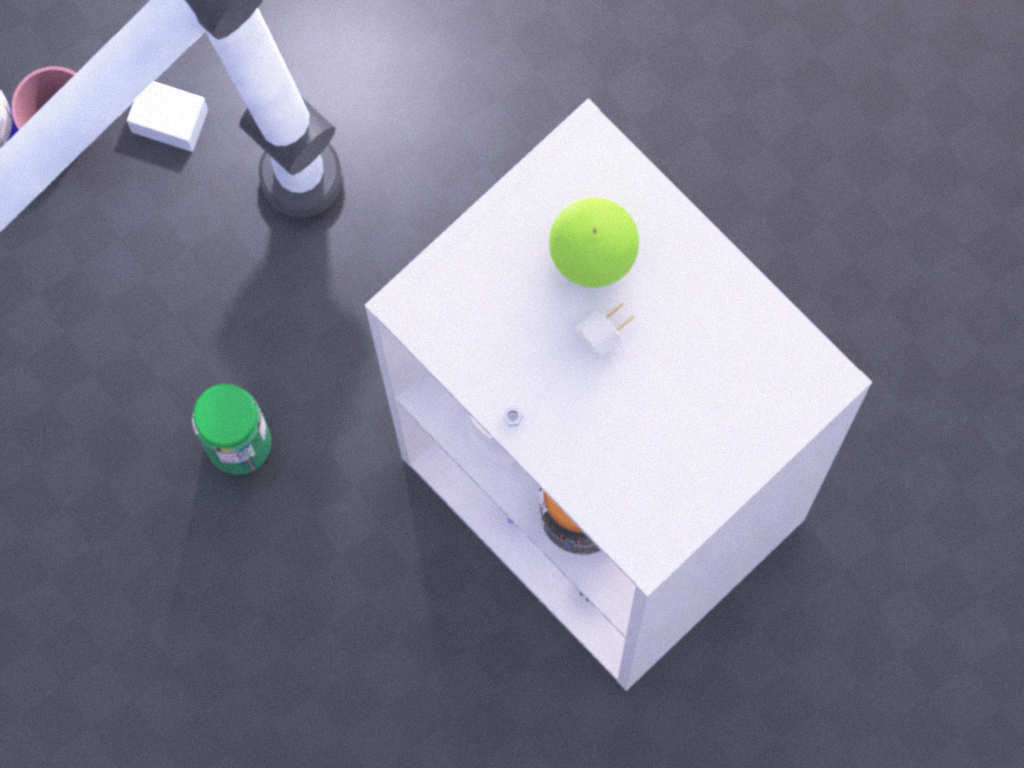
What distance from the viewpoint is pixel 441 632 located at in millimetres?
3019

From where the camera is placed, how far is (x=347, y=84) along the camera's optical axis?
10.262ft

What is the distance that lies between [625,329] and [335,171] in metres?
0.723

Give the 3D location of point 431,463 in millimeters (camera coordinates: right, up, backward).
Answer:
(-76, -75, -3039)

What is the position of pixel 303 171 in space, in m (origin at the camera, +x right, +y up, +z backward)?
(-0.195, 0.199, -3.005)

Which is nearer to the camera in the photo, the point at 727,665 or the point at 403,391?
the point at 403,391

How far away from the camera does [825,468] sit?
2732 mm

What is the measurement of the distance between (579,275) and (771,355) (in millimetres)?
160

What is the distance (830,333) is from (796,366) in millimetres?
670

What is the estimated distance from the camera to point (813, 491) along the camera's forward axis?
2.836 metres

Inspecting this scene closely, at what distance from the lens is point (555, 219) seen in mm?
2392

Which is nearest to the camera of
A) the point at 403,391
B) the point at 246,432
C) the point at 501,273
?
the point at 501,273

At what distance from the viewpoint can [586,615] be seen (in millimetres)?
3008

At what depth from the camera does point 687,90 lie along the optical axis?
3123 mm

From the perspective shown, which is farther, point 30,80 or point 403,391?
point 30,80

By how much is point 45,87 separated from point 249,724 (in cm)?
64.0

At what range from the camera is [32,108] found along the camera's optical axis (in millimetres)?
3091
